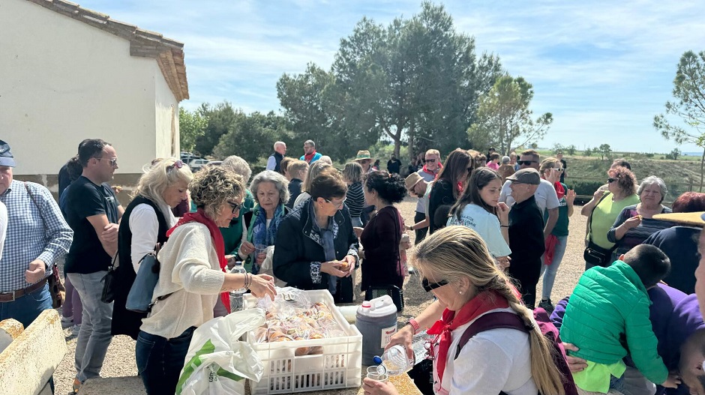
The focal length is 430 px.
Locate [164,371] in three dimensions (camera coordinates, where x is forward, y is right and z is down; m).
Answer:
(2.31, -1.01, 0.93)

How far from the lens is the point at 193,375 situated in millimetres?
1818

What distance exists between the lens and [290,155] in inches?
1206

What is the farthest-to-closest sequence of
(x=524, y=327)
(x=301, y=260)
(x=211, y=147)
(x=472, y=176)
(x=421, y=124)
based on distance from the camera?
1. (x=211, y=147)
2. (x=421, y=124)
3. (x=472, y=176)
4. (x=301, y=260)
5. (x=524, y=327)

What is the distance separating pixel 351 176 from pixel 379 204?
5.24ft

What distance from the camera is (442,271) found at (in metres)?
1.72

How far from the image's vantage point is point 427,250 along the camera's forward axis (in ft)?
5.80

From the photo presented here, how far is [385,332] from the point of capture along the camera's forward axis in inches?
94.2

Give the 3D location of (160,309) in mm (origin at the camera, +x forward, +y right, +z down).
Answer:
(2283, -1016, 592)

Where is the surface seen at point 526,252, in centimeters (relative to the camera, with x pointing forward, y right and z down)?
(452, 183, 57)

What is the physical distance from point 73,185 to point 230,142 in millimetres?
29967

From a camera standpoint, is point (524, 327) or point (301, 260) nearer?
point (524, 327)

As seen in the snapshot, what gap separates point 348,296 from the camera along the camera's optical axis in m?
3.47

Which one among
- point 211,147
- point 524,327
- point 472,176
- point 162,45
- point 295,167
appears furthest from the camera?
point 211,147

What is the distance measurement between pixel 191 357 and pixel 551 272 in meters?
5.23

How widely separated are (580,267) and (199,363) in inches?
332

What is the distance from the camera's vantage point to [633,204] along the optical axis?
512 centimetres

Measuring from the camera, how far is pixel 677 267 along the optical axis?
357 centimetres

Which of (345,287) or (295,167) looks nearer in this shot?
(345,287)

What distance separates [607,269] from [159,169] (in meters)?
2.84

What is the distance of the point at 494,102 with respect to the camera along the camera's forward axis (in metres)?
23.7

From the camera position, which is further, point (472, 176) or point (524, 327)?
point (472, 176)

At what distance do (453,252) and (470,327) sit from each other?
28cm
